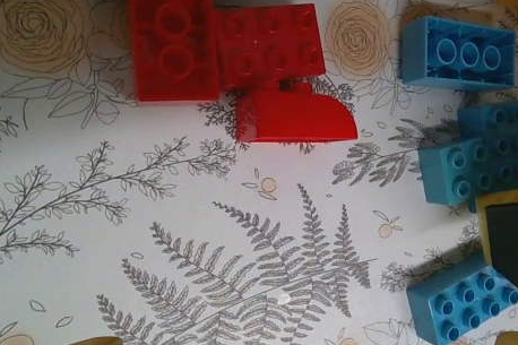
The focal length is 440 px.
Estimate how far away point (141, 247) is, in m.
0.193
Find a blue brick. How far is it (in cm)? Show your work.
Pixel: (467, 294)
Endpoints: (446, 269), (475, 327)
Span in pixels = sqrt((475 - 446)^2 + (327 - 269)^2) = 65 px
Physical span: about 3.5 cm
Distance from the camera = focal length * physical span / span in pixels = 440 * 3.5 / 65 = 23.7 cm
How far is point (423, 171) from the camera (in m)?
0.251
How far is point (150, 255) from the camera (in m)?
0.195
